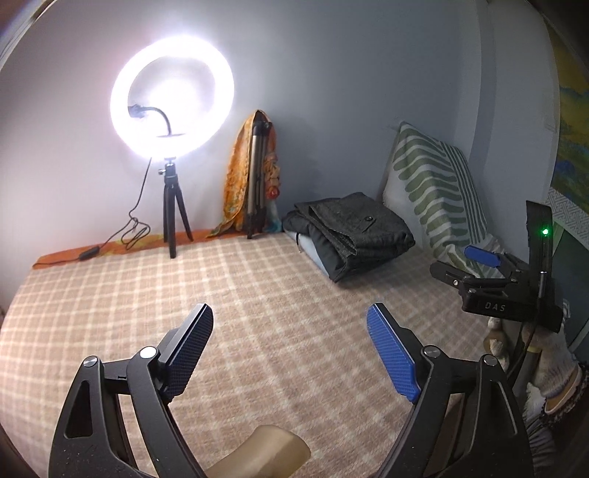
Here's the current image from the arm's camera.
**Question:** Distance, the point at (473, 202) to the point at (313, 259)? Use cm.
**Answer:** Straight line: 86.9cm.

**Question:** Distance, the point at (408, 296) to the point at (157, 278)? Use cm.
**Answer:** Straight line: 53.2cm.

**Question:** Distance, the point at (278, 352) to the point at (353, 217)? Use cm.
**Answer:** Straight line: 36.3cm.

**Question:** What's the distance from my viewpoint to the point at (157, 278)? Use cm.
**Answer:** Estimated at 39.4cm.

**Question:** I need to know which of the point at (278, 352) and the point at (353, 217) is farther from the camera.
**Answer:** The point at (353, 217).

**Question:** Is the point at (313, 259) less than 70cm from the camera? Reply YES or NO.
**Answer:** YES

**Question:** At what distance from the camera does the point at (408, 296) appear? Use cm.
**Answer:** Looks like 44.6cm.

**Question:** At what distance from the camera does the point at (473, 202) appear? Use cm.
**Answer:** Close to 78.1cm.

